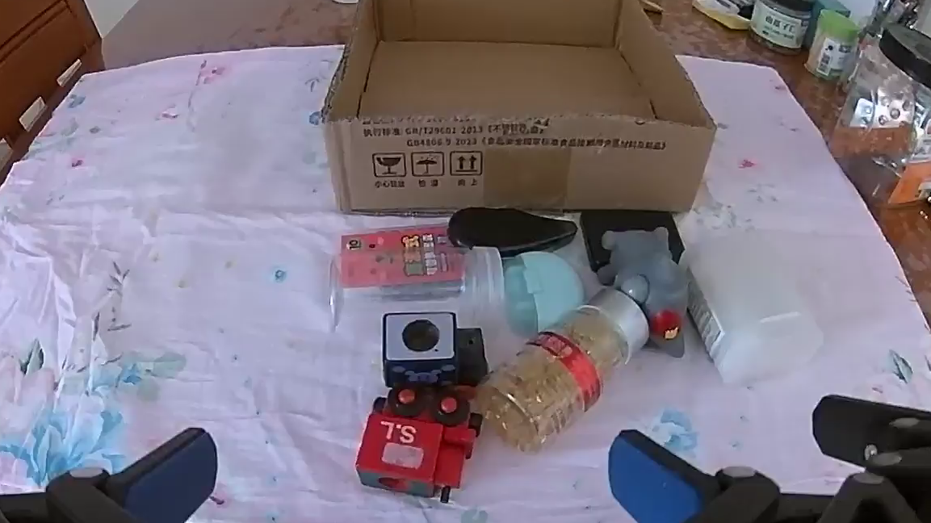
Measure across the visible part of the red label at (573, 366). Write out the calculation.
Actual size ≈ 4.2 cm
Opposite edges: (545, 331), (598, 397)
Size in the image = sqrt((598 - 545)^2 + (397 - 331)^2) = 85 px
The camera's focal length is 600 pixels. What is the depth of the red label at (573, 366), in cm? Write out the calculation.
Depth = focal length * actual size / size in the image = 600 * 4.2 / 85 = 29.6 cm
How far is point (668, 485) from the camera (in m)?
0.106
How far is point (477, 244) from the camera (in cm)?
35.3
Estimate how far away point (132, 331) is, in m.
0.344
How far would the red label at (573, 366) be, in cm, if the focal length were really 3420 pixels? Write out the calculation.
Depth = focal length * actual size / size in the image = 3420 * 4.2 / 85 = 169.0 cm
